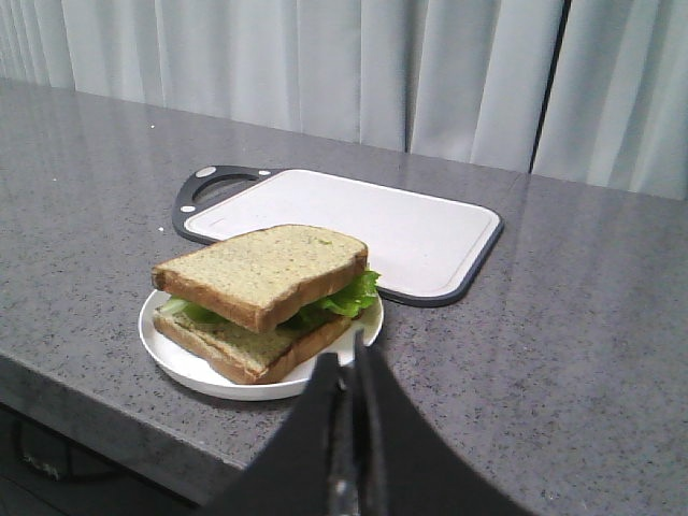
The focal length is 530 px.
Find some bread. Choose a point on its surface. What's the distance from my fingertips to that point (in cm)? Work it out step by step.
Where the fingertips would meet: pixel (354, 390), depth ≈ 11.7 cm
Bread: pixel (242, 276), depth ≈ 36.4 cm
Ahead = object depth - fingertip depth = 36.4 - 11.7 = 24.7 cm
Right of the fingertips ≈ -7.1 cm
Down from the fingertips ≈ -1.0 cm
Distance = √(ahead² + right² + down²) = √(24.7² + (-7.1)² + (-1.0)²) = 25.7 cm
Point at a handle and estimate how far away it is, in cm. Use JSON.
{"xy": [189, 203], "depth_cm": 62.0}
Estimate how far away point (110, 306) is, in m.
0.440
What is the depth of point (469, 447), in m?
0.322
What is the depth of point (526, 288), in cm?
49.3
